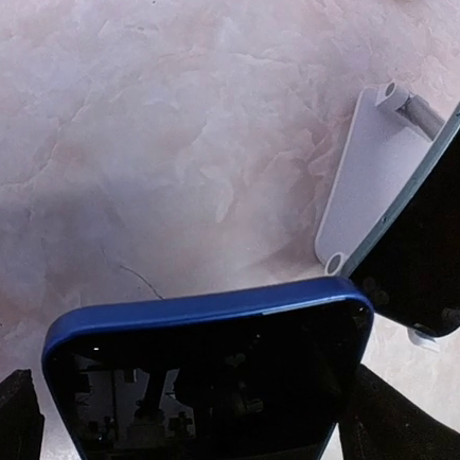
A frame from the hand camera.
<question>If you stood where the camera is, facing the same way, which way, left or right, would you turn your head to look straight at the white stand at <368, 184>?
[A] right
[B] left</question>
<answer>A</answer>
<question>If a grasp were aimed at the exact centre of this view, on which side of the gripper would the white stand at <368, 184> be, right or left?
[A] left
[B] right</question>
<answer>B</answer>
